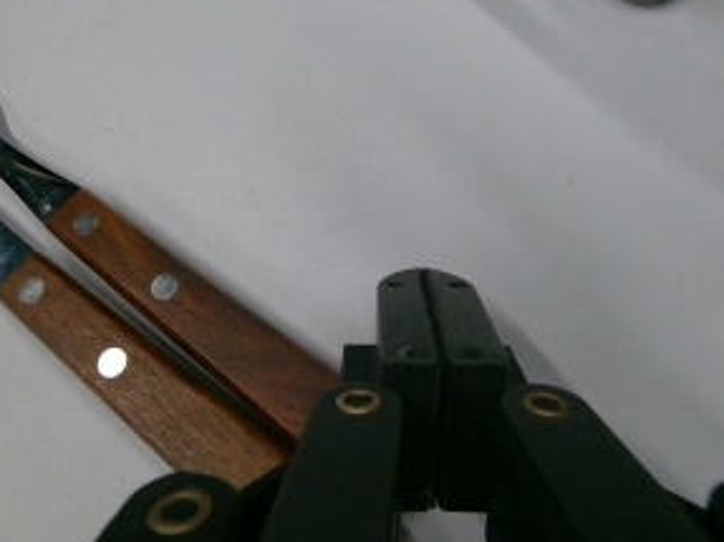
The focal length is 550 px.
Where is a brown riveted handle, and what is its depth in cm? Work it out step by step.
Position in the image: (198, 432)
Edge pixels: (113, 407), (157, 352)
Apparent size = √((157 - 113)² + (407 - 352)²) = 70 px
Actual size ≈ 1.3 cm
Depth = focal length · actual size / apparent size = 550 · 1.3 / 70 = 10.2 cm
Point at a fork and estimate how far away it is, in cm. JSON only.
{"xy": [263, 366], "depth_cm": 10.5}
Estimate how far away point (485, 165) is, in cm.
12.9
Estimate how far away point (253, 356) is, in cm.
10.6
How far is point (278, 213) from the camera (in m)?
0.13
